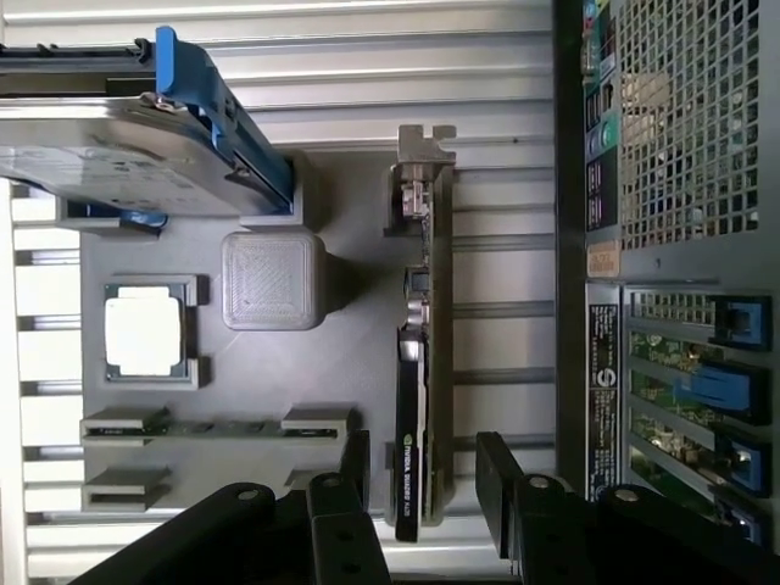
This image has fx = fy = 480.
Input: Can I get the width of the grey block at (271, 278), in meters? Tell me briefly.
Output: Width-wise, the grey block at (271, 278) comes in at 0.030 m.
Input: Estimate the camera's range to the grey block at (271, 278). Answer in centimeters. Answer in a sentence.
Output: The distance between the lens and the grey block at (271, 278) is 13.8 cm.
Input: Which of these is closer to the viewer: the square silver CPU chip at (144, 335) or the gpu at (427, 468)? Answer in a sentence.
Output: The nearer to the camera, of the square silver CPU chip at (144, 335) and the gpu at (427, 468), is the gpu.
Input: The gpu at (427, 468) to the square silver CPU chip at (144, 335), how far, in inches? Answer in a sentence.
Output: The distance separating the gpu at (427, 468) and the square silver CPU chip at (144, 335) is roughly 6.7 in.
